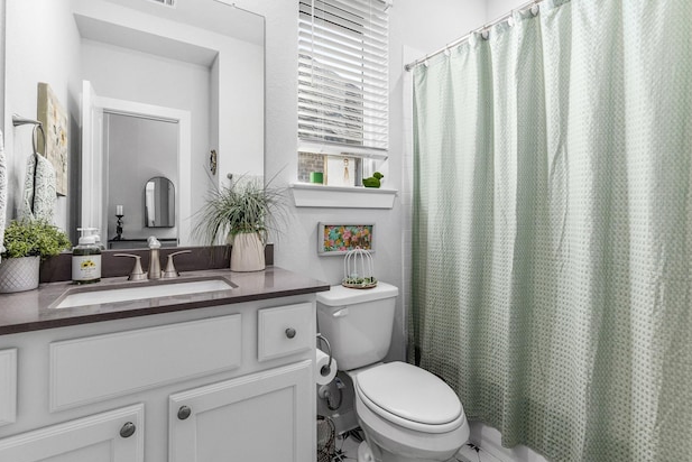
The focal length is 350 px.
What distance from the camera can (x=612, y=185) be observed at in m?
1.17

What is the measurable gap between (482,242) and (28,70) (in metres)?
1.80

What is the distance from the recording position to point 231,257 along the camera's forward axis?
1466 millimetres

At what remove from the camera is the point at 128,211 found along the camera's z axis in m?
1.35

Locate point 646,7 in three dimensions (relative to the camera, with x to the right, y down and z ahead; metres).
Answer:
(0.93, -0.69, 1.08)

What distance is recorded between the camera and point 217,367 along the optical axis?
3.23ft

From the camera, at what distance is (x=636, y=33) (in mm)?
1103

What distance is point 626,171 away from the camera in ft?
3.73

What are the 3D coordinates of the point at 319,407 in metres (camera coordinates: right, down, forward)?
(-0.13, 0.89, 1.76)

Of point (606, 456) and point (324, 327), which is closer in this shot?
point (606, 456)

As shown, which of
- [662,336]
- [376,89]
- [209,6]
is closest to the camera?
[662,336]

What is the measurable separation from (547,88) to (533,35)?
0.23 meters

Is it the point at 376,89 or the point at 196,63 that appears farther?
the point at 376,89

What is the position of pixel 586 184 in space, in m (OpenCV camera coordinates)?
(0.85, -0.16, 1.23)

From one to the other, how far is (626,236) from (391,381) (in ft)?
3.28

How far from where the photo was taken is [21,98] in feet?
3.54

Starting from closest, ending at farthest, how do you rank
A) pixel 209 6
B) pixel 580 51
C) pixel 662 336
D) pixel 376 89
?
pixel 662 336 → pixel 580 51 → pixel 209 6 → pixel 376 89

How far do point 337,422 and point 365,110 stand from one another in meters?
1.68

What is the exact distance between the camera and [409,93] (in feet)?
6.74

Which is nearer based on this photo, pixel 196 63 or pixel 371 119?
pixel 196 63

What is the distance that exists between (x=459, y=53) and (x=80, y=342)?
1.86 m

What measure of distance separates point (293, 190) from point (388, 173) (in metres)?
0.62

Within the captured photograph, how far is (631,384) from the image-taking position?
44.1 inches
